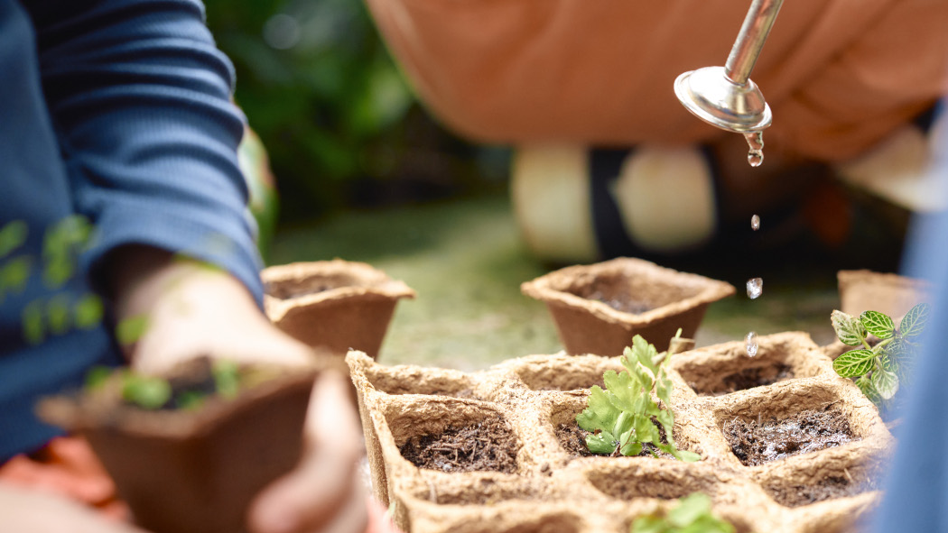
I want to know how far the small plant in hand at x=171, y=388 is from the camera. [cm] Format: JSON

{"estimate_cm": 31.9}

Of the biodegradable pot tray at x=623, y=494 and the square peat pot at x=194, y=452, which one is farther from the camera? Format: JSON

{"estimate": "biodegradable pot tray"}

